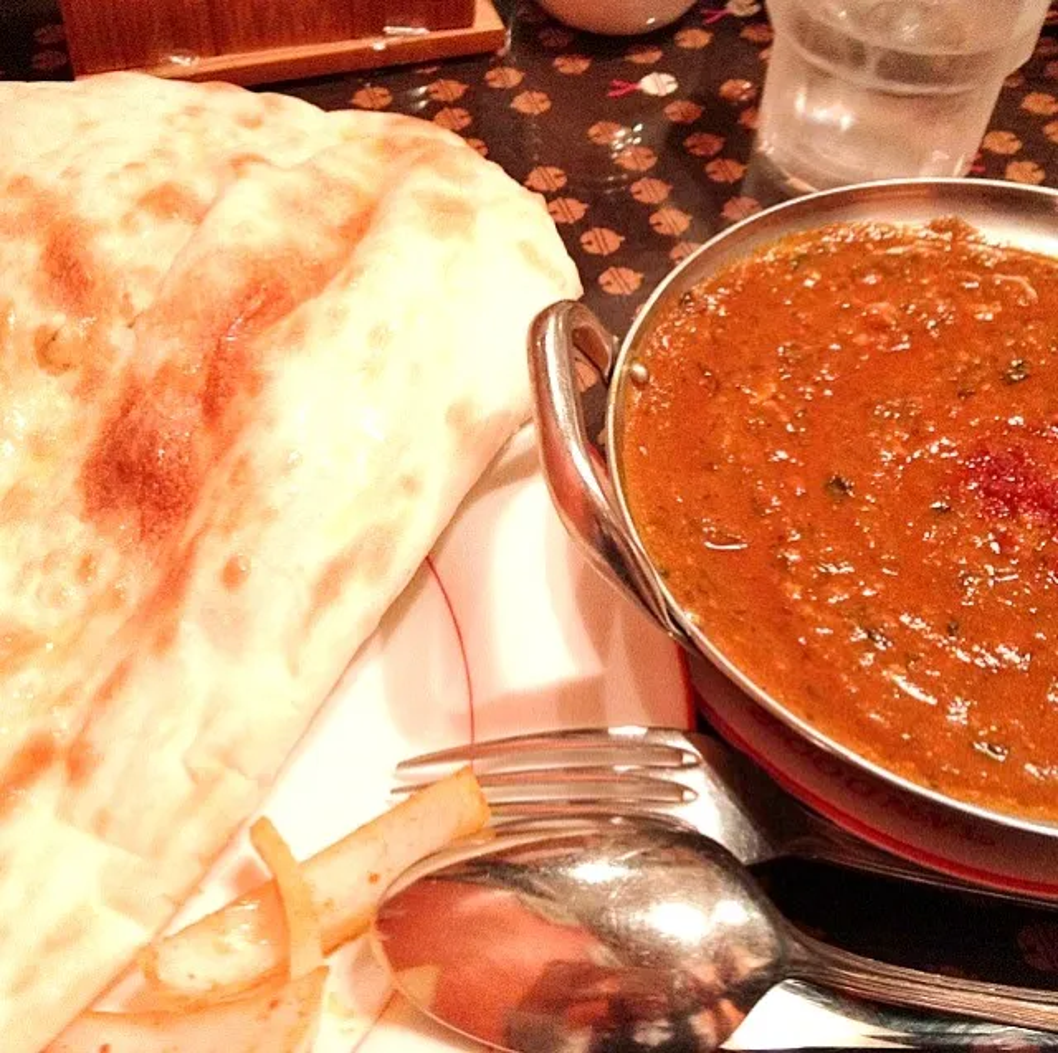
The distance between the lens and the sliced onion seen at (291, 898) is 0.26 m.
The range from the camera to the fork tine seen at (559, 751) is 0.27 m.
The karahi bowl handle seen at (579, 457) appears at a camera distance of 0.26 m.
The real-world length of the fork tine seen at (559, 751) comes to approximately 0.05 m.
